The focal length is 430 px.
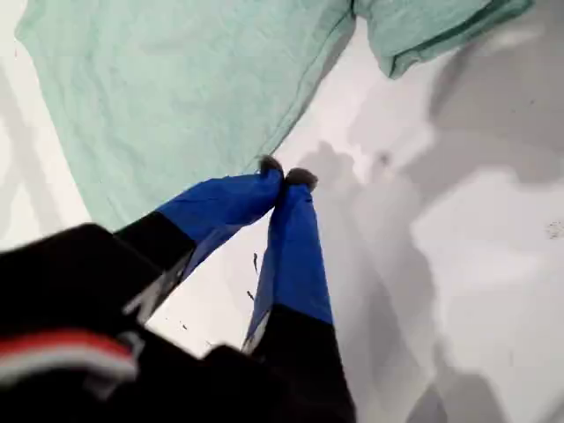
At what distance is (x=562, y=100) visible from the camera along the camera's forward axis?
0.138 metres

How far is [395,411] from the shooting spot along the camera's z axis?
0.572 ft

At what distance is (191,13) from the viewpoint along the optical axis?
0.227m

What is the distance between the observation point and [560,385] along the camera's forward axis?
0.474 feet

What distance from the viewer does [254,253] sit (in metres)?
0.211

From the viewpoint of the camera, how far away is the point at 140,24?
250 millimetres
